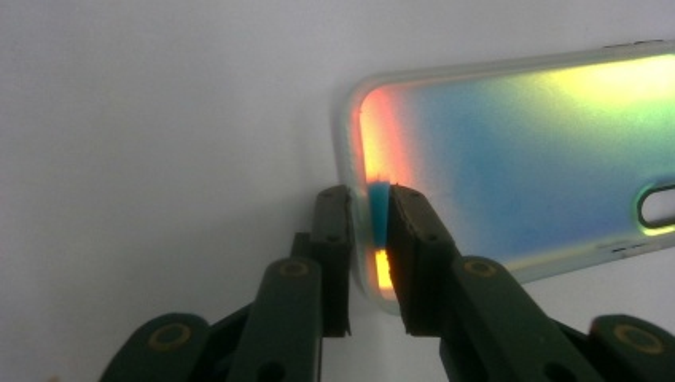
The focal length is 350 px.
distance from camera to the spot at [89, 274] in millimetres? Answer in JSON.
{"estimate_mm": 101}
Is the spot at [632, 257] farther from the camera than the spot at [336, 163], or is it the other way around? Answer in JSON.
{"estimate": "spot at [632, 257]"}
Where along the depth axis is the spot at [631, 180], counting from the camera in millimetres? Answer in JSON.
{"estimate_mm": 136}
What distance separates the case near [518, 159] from the camera in millimetres? Answer in JSON.
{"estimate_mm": 106}
What distance is the spot at [226, 38] from the camera at in millimetres? Answer in JSON.
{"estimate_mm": 98}
